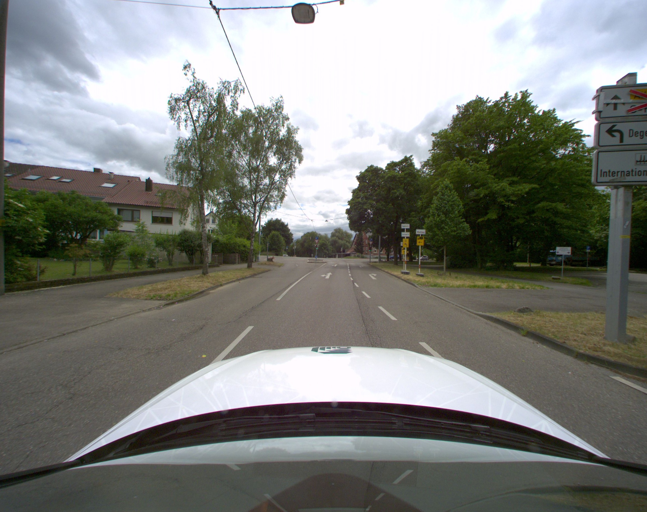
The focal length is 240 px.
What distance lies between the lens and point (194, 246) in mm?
18831

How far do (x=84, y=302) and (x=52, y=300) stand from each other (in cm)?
88

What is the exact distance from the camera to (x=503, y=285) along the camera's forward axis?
12122 mm

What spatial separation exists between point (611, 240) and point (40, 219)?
47.2 metres

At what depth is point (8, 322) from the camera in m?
5.23

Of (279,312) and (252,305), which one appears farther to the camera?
(252,305)

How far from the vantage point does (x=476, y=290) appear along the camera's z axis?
10757 millimetres

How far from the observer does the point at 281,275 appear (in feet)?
56.0

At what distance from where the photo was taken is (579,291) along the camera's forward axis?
11.0 meters

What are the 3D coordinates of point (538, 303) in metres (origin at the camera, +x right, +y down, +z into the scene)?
(6.86, 1.57, 7.91)

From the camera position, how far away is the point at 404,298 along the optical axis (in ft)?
28.9

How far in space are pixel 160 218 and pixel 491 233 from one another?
36140mm

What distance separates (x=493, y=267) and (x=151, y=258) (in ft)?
92.5

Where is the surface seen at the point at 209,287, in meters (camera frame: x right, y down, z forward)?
(-5.33, 1.45, 10.92)

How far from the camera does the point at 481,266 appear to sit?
2499 centimetres

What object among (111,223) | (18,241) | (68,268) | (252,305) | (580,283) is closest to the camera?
(252,305)

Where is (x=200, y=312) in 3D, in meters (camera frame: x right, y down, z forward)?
(-3.44, 1.55, 6.51)

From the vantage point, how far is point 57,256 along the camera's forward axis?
1615cm

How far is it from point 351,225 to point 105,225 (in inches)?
1063

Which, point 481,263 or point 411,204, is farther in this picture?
point 411,204

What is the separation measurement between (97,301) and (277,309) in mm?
5801

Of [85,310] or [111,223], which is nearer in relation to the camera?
[85,310]

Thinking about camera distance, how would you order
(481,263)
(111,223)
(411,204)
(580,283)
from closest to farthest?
(580,283) < (111,223) < (481,263) < (411,204)
